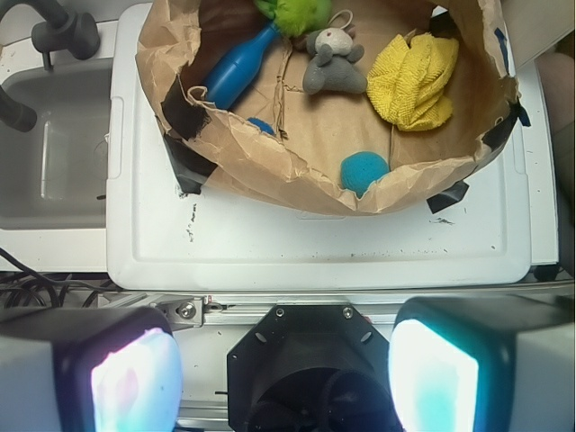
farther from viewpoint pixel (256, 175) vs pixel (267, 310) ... pixel (267, 310)
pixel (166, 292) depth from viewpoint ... 0.279 m
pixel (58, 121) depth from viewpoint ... 0.312 m
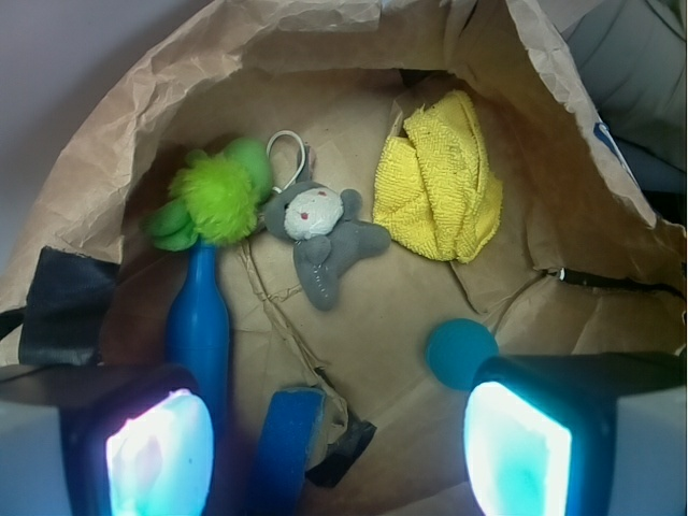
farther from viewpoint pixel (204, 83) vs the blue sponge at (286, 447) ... the blue sponge at (286, 447)
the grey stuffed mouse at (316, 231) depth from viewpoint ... 0.175 m
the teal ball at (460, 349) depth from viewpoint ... 0.191 m
